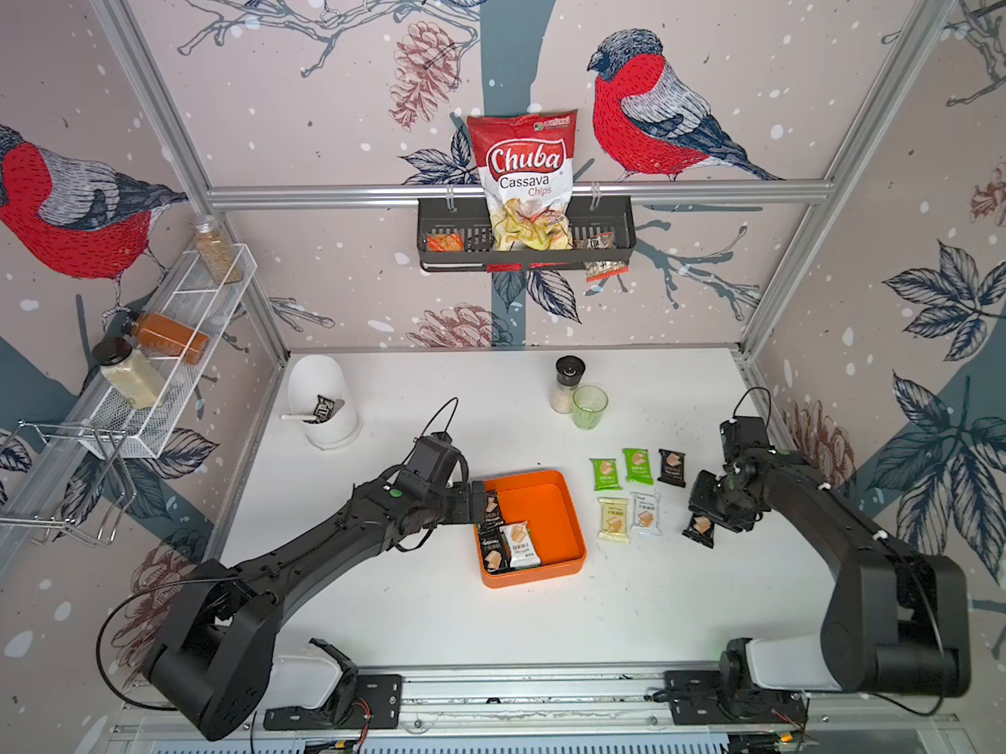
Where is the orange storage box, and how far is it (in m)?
(526, 528), 0.902 m
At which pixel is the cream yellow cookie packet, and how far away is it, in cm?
(614, 526), 91.4 cm
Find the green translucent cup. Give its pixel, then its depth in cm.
(589, 401), 107.2 cm
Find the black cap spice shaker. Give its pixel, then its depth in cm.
(568, 368), 103.1 cm
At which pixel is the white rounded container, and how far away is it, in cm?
(316, 385), 102.8 cm
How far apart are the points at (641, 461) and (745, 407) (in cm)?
29.7
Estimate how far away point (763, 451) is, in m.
0.658
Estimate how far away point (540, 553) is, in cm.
88.8
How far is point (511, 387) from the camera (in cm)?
114.6
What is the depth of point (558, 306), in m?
1.204
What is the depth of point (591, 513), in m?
0.948
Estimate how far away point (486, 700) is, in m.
0.759
